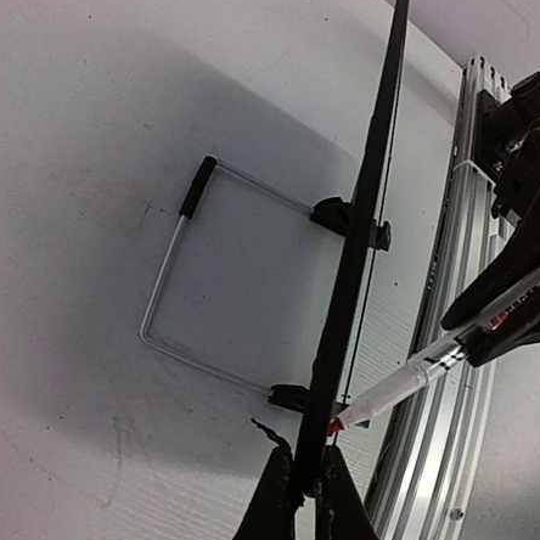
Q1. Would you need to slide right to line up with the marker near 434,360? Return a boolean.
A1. true

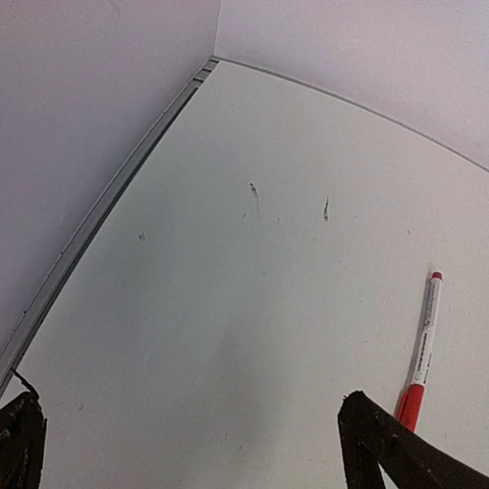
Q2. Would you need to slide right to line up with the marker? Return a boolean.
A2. true

